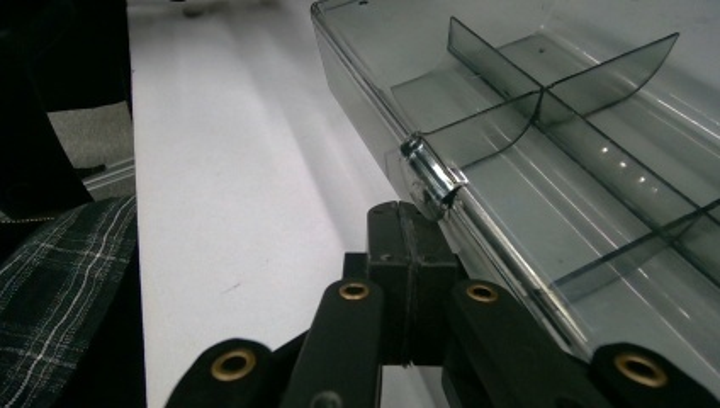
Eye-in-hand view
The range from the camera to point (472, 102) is 168 millimetres.
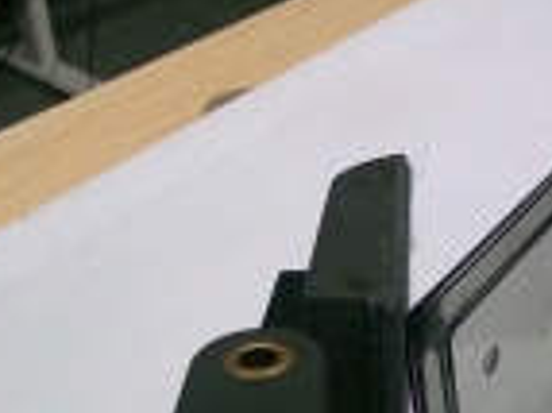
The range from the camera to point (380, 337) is 76 millimetres.
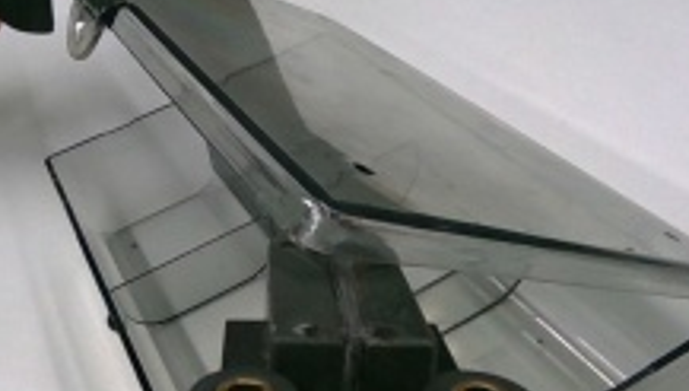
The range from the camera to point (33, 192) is 310 millimetres.
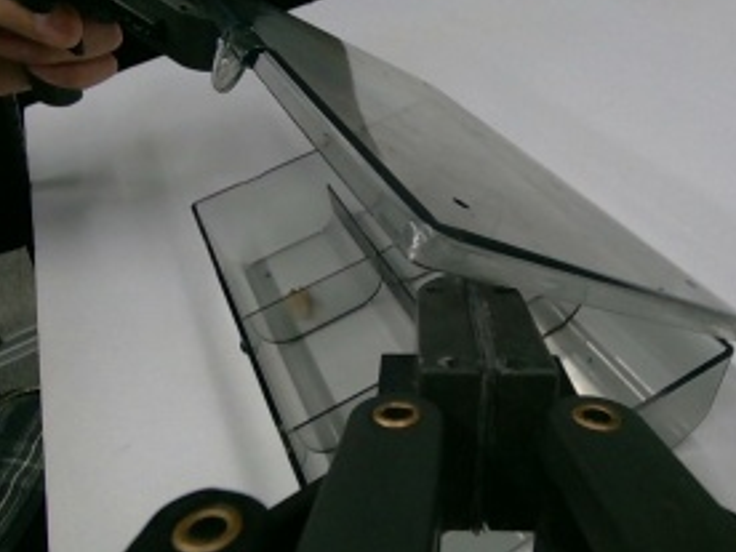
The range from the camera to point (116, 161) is 409 millimetres.
